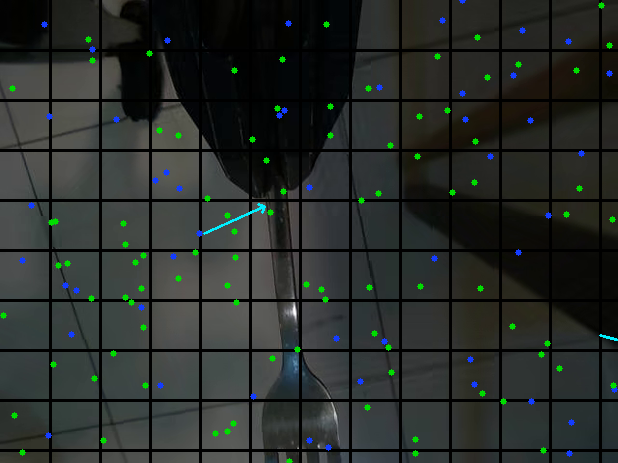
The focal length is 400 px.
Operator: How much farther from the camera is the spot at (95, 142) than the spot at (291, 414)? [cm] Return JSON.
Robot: {"value_cm": 58.5}
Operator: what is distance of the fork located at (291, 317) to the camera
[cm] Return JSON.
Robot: {"value_cm": 11.5}
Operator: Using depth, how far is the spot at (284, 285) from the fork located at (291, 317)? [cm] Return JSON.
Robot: {"value_cm": 1.1}
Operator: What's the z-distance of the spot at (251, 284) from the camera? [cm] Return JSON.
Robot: {"value_cm": 75.2}
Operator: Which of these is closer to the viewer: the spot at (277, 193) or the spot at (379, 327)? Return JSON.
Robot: {"value": "spot at (277, 193)"}
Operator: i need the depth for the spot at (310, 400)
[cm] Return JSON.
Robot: {"value_cm": 12.2}
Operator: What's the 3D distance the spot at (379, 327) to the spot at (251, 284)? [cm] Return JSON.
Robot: {"value_cm": 26.5}
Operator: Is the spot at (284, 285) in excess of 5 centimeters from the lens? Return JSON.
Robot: {"value": true}
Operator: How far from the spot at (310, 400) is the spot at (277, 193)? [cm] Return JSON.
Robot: {"value_cm": 6.6}
